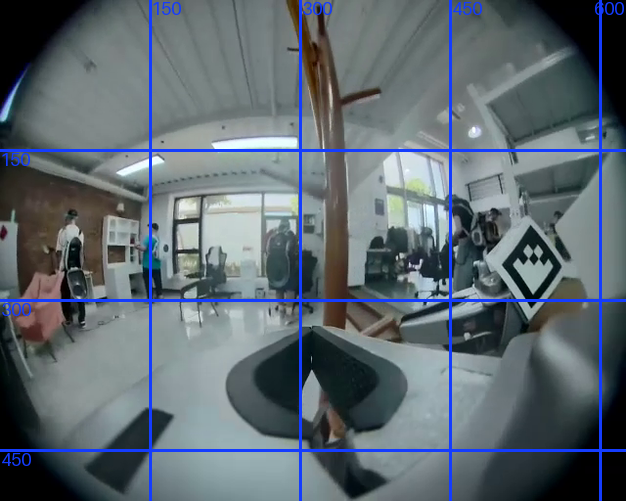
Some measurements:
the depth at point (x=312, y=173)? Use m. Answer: About 3.5 m.
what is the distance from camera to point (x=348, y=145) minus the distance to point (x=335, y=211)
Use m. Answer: About 2.2 m.
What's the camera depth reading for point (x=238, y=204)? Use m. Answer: About 3.6 m.
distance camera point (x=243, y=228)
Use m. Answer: About 3.6 m.
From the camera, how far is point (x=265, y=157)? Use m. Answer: About 2.7 m.
